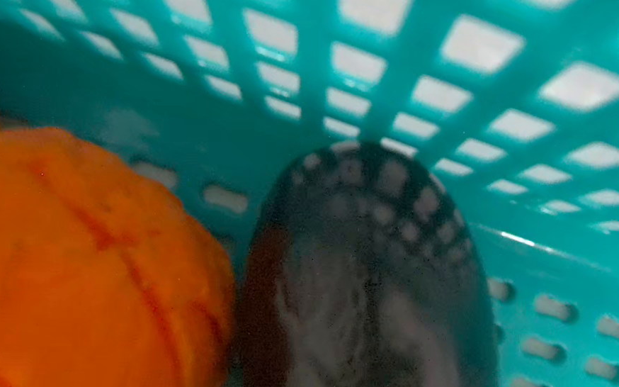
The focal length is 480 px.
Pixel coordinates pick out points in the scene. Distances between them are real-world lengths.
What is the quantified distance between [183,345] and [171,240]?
13mm

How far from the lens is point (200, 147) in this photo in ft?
0.333

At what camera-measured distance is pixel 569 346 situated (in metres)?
0.101

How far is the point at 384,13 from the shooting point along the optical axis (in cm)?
4.4

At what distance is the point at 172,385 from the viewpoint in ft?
0.211

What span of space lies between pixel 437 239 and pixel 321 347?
0.070 ft

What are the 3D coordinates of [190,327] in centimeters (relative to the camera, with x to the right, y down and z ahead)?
(-1.5, 1.6, 6.7)

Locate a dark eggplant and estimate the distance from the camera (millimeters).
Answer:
(366, 317), 63 millimeters

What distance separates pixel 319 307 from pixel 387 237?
0.042 ft

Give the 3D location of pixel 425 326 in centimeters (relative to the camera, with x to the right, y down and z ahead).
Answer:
(1.6, 1.6, 6.2)

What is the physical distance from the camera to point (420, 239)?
0.067m

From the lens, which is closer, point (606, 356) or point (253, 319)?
point (253, 319)

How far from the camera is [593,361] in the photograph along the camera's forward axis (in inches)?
4.05

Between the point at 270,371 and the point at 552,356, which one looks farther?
the point at 552,356

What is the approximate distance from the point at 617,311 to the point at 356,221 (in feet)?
0.241

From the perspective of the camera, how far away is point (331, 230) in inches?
2.64

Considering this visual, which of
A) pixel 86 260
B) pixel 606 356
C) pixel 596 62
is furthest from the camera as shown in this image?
pixel 606 356

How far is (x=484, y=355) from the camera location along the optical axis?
0.065 m
